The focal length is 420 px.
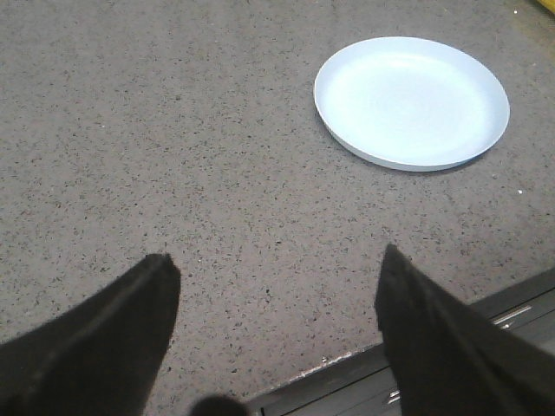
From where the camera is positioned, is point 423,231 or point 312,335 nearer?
point 312,335

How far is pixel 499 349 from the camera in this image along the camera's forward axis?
0.236ft

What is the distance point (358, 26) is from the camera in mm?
516

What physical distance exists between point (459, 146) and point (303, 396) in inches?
10.08

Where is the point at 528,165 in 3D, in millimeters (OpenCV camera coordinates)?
(224, -21, 384)

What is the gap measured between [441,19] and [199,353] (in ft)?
1.532

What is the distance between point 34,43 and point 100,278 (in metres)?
0.334

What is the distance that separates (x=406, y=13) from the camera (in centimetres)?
53.0

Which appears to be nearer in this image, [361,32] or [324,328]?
[324,328]

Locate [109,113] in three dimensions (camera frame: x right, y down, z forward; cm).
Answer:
(-16.9, -7.5, 43.0)

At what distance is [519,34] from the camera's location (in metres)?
0.500

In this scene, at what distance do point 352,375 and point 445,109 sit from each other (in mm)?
271

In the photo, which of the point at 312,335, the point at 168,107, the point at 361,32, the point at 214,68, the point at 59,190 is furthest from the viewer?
the point at 361,32

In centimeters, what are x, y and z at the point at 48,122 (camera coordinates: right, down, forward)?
(-22.7, -6.5, 42.4)

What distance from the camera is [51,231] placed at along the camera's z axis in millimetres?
349

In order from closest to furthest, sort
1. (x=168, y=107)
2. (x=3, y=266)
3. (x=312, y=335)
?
1. (x=312, y=335)
2. (x=3, y=266)
3. (x=168, y=107)

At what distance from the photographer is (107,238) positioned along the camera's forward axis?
345 millimetres

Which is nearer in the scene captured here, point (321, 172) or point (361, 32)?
point (321, 172)

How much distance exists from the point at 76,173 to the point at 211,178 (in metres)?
0.121

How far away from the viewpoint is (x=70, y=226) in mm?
352

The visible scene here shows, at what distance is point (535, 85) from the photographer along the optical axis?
1.468 feet

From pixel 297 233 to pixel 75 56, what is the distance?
33.9 cm

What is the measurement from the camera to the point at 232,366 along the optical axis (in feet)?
0.936
